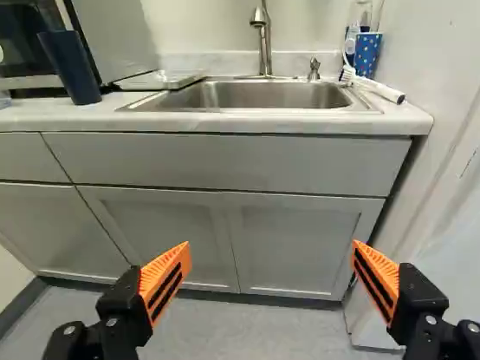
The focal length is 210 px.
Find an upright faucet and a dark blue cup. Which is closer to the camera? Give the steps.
Upright faucet: pixel (263, 36), depth ≈ 73.2 cm
Dark blue cup: pixel (69, 67), depth ≈ 50.0 cm
Comparison: 50.0 < 73.2
Closer: dark blue cup
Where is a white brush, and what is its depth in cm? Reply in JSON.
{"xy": [381, 88], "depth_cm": 55.7}
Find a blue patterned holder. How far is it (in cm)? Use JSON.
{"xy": [366, 54], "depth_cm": 72.0}
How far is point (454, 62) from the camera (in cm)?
36.7
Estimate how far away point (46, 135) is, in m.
0.514
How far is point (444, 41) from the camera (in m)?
0.395
